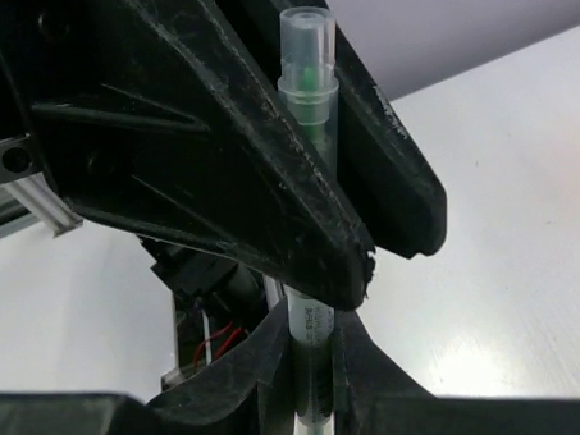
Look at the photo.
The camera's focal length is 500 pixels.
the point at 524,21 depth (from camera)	710 millimetres.
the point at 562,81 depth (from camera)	607 millimetres.
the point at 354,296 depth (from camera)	79 millimetres.
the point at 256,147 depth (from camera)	78 millimetres.
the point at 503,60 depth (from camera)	674 millimetres.
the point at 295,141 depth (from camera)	76 millimetres.
